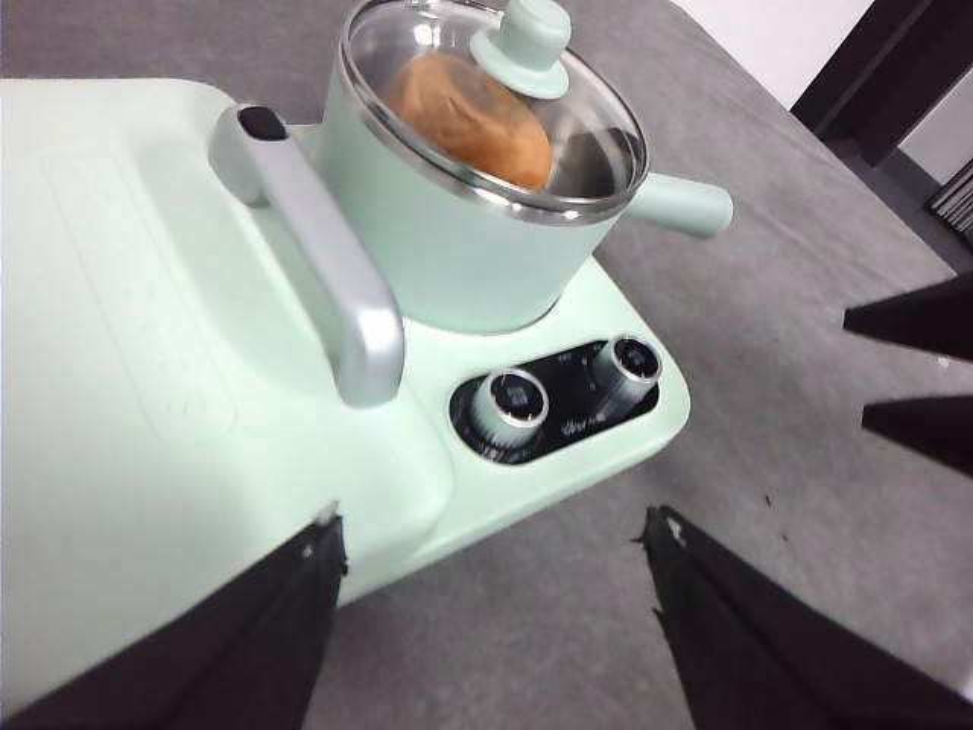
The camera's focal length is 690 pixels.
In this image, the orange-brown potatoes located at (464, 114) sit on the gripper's left.
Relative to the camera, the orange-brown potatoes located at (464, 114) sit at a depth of 33 cm.
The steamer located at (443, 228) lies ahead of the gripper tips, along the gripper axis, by 19 cm.
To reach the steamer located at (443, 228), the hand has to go left.
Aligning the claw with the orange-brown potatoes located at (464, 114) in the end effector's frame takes 2 cm to the left and 7 cm up.
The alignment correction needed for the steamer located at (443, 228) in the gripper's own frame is 2 cm to the left and 2 cm up.
